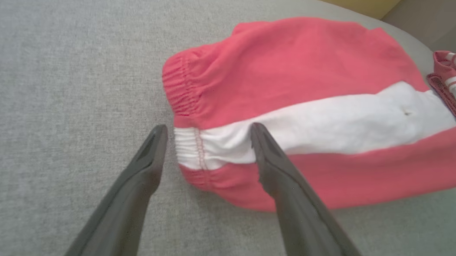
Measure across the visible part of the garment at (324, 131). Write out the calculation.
Actual span ~ 12.4 cm
Edge pixels: (312, 17), (333, 207)
Span in the image = sqrt((333 - 312)**2 + (207 - 17)**2) = 191 px
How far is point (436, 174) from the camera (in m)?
0.13
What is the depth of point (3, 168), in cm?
10.0
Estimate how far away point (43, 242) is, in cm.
9.2
